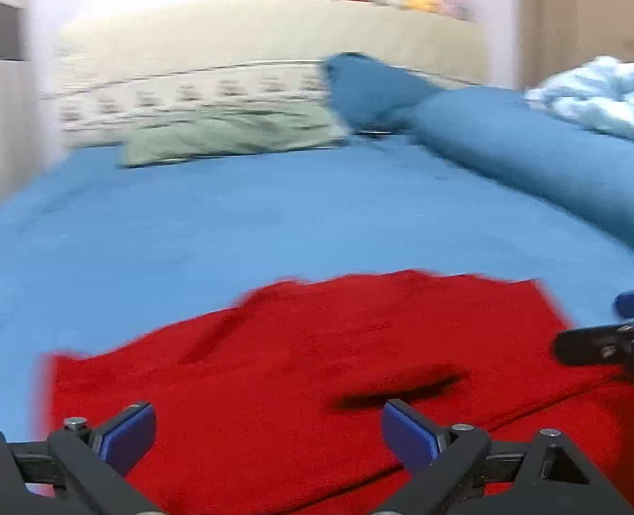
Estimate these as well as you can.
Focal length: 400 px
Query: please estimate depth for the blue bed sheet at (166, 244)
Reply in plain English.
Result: Approximately 516 mm.
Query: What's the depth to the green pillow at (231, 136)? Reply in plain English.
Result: Approximately 1073 mm.
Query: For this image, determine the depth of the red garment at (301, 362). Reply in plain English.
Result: Looks like 288 mm.
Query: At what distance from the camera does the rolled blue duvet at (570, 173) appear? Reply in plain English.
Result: It's roughly 640 mm from the lens.
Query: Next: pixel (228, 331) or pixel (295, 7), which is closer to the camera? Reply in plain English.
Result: Looks like pixel (228, 331).
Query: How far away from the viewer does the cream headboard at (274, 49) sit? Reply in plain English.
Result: Around 1356 mm.
